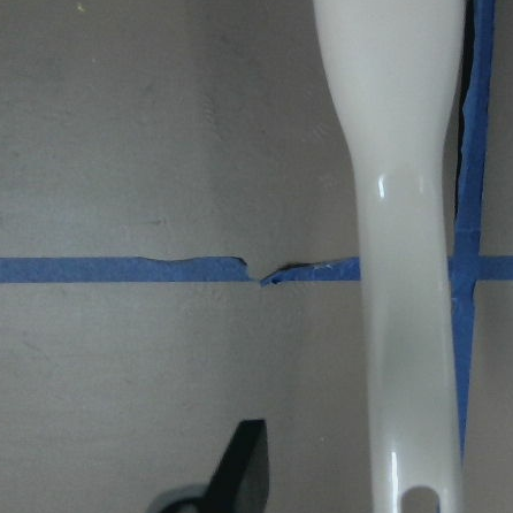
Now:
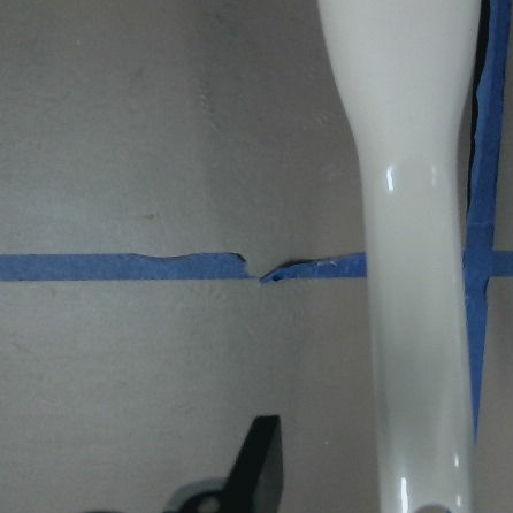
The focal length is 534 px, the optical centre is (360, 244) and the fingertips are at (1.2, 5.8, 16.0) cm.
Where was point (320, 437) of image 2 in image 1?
[316, 434]
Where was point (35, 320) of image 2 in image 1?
[45, 320]
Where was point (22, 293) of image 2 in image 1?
[34, 294]
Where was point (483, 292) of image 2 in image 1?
[470, 295]
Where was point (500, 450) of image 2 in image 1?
[488, 446]
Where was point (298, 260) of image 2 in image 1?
[296, 264]
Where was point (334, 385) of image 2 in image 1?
[329, 384]
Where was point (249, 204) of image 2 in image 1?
[250, 211]
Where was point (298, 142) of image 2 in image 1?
[297, 153]
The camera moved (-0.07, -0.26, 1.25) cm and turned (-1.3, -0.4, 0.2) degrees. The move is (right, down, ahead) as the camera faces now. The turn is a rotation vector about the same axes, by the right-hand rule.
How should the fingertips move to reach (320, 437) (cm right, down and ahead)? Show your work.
In image 1: (316, 434)
Lens distortion: small
Without the rotation = (316, 434) rotated by (1.3, 0.4, -0.2) degrees = (321, 421)
Shift in y = 421 - 437 = -16 px
Pixels from centre = 421 - 244 = 177 px
Depth = (focal length · move down - pixels from centre · move ahead) / shift = (534 · (-0.26) - 177 · 1.25) / (-16) = (-138.84 - 221.25) / (-16) = -360.09 / (-16) = 22.5 cm
Right of the camera = (x - centre x) · depth / focal length = (320 - 360) · 22.5 / 534 = -1.7 cm
Down from the camera = (y - centre y) · depth / focal length = (437 - 244) · 22.5 / 534 = 8.1 cm
From the fingertips = (right, down, depth) - fingertips = (-1.7, 8.1, 22.5) - (1.2, 5.8, 16.0) = (-2.9, 2.3, 6.5) cm
Is that point where the fingertips would close? no
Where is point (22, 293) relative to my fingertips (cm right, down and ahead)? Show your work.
In image 1: (34, 294)
Lens distortion: small
Without the rotation = (34, 294) rotated by (1.3, 0.4, -0.2) degrees = (40, 283)
Shift in x = 40 - 22 = 18 px
Pixels from centre = 40 - 360 = -320 px
Depth = (focal length · move right - pixels from centre · move ahead) / shift = (534 · (-0.07) - (-320) · 1.25) / 18 = (-37.38 - (-400)) / 18 = 362.62 / 18 = 20.1 cm
Right of the camera = (x - centre x) · depth / focal length = (22 - 360) · 20.1 / 534 = -12.7 cm
Down from the camera = (y - centre y) · depth / focal length = (293 - 244) · 20.1 / 534 = 1.8 cm
From the fingertips = (right, down, depth) - fingertips = (-12.7, 1.8, 20.1) - (1.2, 5.8, 16.0) = (-13.9, -4.0, 4.1) cm
Is that point where the fingertips would close? no
